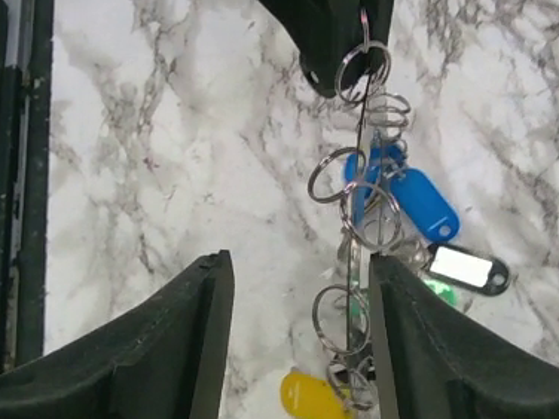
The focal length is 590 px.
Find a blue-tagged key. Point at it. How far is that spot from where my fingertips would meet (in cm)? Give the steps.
Where the fingertips would meet: at (298, 271), depth ~ 14.9 cm
Blue-tagged key: at (414, 190), depth ~ 33.0 cm
Ahead = object depth - fingertip depth = 33.0 - 14.9 = 18.1 cm
Right of the fingertips ~ 5.8 cm
Down from the fingertips ~ -2.1 cm
Distance = sqrt(ahead**2 + right**2 + down**2) = sqrt(18.1**2 + 5.8**2 + (-2.1)**2) = 19.1 cm
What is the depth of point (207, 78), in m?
0.43
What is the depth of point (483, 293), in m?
0.31
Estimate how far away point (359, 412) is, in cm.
29.2
